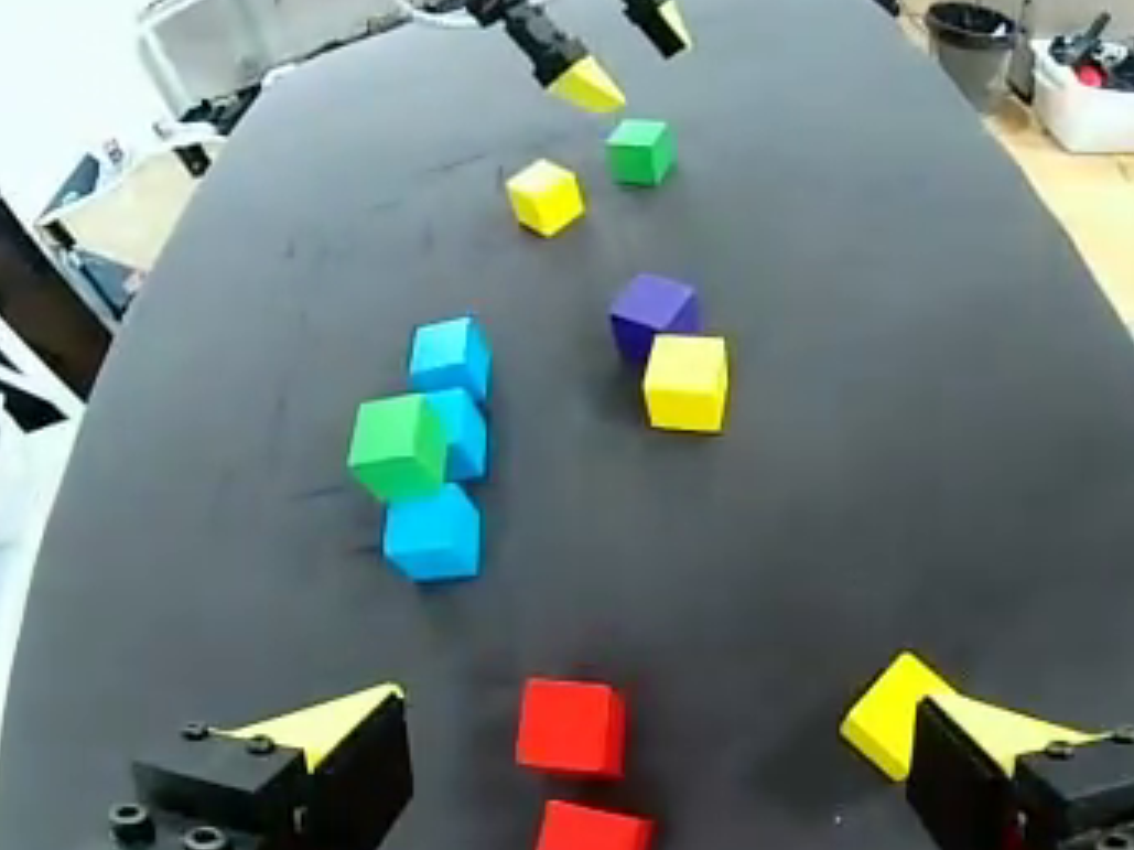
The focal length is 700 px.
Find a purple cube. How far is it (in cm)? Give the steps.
Location: (659, 305)
Opposite edges: (614, 333), (692, 289)
Apparent size = √((692 − 614)² + (333 − 289)²) = 90 px
Physical size ≈ 4.1 cm
Distance from the camera = focal length × physical size / apparent size = 700 × 4.1 / 90 = 31.9 cm
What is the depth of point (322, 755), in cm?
7.4
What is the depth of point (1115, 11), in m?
1.388
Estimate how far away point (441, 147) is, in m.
0.487
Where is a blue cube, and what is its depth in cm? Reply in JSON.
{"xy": [431, 530], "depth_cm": 26.6}
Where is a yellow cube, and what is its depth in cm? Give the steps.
Location: (686, 365)
Opposite edges: (684, 335), (684, 428)
Apparent size = 428 − 335 = 93 px
Physical size ≈ 4.0 cm
Distance from the camera = focal length × physical size / apparent size = 700 × 4.0 / 93 = 30.1 cm
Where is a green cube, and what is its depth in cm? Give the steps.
Location: (401, 438)
Opposite edges: (398, 398), (398, 501)
Apparent size = 501 − 398 = 103 px
Physical size ≈ 4.1 cm
Distance from the camera = focal length × physical size / apparent size = 700 × 4.1 / 103 = 27.9 cm
